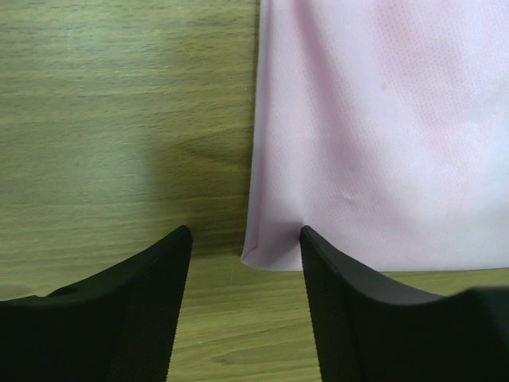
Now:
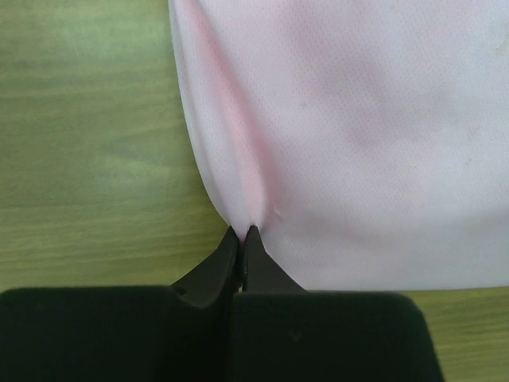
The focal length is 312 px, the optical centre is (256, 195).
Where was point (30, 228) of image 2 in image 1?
[94, 225]
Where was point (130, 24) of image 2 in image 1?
[219, 27]
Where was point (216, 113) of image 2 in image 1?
[290, 115]
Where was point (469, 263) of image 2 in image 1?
[498, 258]
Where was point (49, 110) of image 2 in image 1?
[130, 107]
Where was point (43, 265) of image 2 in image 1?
[101, 261]
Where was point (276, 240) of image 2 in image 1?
[329, 237]
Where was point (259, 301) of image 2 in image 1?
on the gripper
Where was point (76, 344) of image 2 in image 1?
on the gripper
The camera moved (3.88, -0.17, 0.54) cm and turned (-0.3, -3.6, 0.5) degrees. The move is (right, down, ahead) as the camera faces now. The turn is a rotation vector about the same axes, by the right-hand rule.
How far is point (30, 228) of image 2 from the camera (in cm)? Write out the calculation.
In image 1: (94, 225)
Lens distortion: small
Without the rotation = (94, 225) rotated by (0.3, 3.6, -0.5) degrees = (118, 224)
Shift in x = 118 - 30 = 88 px
Pixels from centre = 118 - 256 = -138 px
Depth = (focal length * move right - pixels from centre * move ahead) / shift = (312 * 3.88 - (-138) * 0.54) / 88 = (1210.56 - (-74.52)) / 88 = 1285.08 / 88 = 14.6 cm
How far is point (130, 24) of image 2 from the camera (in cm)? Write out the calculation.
In image 1: (219, 27)
Lens distortion: small
Without the rotation = (219, 27) rotated by (0.3, 3.6, -0.5) degrees = (237, 26)
Shift in x = 237 - 130 = 107 px
Pixels from centre = 237 - 256 = -19 px
Depth = (focal length * move right - pixels from centre * move ahead) / shift = (312 * 3.88 - (-19) * 0.54) / 107 = (1210.56 - (-10.26)) / 107 = 1220.82 / 107 = 11.4 cm
